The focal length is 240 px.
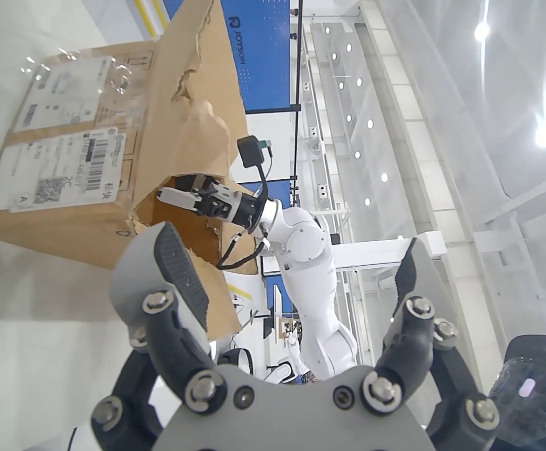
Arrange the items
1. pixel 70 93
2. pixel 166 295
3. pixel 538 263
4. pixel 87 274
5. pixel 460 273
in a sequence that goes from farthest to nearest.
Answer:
pixel 460 273 > pixel 538 263 > pixel 87 274 > pixel 70 93 > pixel 166 295

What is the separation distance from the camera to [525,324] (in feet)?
11.976

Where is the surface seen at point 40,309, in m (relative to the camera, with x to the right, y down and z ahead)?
(-0.275, 0.099, 0.286)

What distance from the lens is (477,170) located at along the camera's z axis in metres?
4.341

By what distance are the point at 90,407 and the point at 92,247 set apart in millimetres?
243

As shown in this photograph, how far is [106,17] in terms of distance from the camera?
1.346 meters

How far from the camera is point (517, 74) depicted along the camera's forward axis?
3.149 meters

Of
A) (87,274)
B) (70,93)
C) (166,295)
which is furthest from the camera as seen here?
(87,274)

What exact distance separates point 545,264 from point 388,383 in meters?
5.645

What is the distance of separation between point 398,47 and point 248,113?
5743 mm

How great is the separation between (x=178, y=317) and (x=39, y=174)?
26.6 centimetres

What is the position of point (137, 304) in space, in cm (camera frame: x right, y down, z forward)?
(-4.7, 2.7, 8.4)

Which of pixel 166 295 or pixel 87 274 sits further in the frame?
pixel 87 274

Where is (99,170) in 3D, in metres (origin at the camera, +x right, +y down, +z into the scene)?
(-0.166, -0.053, 0.236)

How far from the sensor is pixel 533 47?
9.133ft

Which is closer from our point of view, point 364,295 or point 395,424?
point 395,424

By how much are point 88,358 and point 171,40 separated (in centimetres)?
42.2

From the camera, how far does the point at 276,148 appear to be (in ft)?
10.316

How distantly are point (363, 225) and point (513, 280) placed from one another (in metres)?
3.524

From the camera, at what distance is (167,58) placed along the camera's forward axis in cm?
23.6

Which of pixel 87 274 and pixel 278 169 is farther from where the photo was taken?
pixel 278 169

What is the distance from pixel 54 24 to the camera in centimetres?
32.8

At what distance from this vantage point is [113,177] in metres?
0.232
